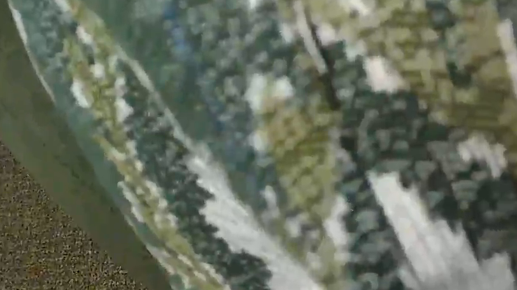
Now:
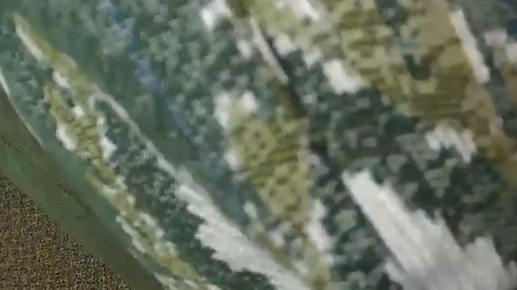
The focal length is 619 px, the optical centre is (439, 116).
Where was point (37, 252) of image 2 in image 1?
[25, 221]
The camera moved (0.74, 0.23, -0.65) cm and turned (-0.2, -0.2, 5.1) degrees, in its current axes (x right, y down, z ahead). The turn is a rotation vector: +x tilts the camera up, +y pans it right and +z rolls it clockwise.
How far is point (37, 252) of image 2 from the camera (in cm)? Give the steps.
Match in image 1: (25, 221)
Lens distortion: too large to triangulate
Depth ≈ 106.1 cm
